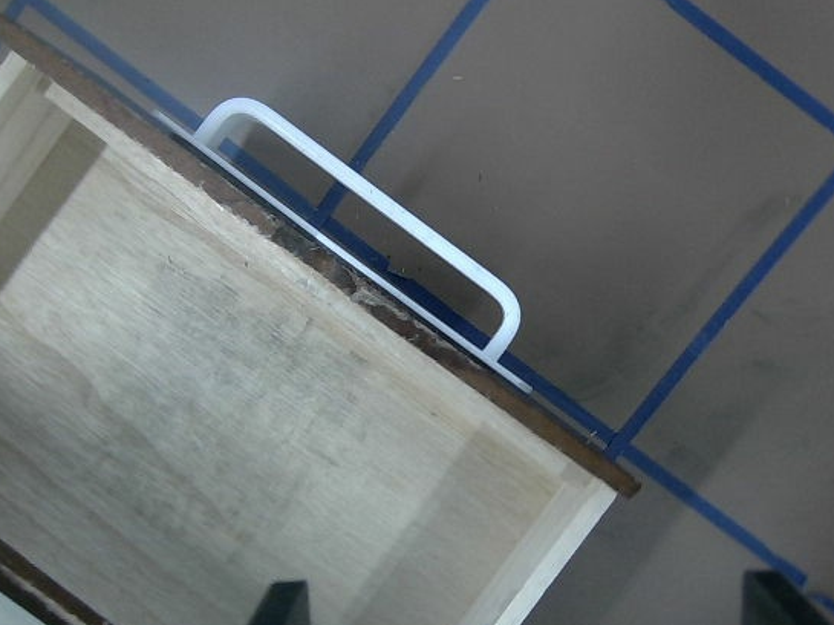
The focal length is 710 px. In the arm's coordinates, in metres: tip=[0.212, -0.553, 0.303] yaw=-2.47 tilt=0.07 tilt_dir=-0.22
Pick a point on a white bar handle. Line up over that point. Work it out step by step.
White bar handle: at (228, 114)
Spot straight below the gripper: (515, 445)
Error right in the image ≈ -0.121 m
Error up in the image ≈ 0.148 m
Image right, in the arm's axes = (cos(yaw), sin(yaw)) = (cos(-2.47), sin(-2.47)) = (-0.783, -0.622)
Image up, in the arm's axes = (-sin(yaw), cos(yaw)) = (0.622, -0.783)
Move = error right · image right + error up · image up = -0.121 · (-0.783, -0.622) + 0.148 · (0.622, -0.783) = (0.187, -0.041) m
Target = tip + move = (0.212, -0.553) + (0.187, -0.041) = (0.399, -0.594) m
Distance to move = √(0.187² + (-0.041)²) = 0.191 m
Lined up already (within 0.02 m)? 0.191 ≥ 0.02, so no
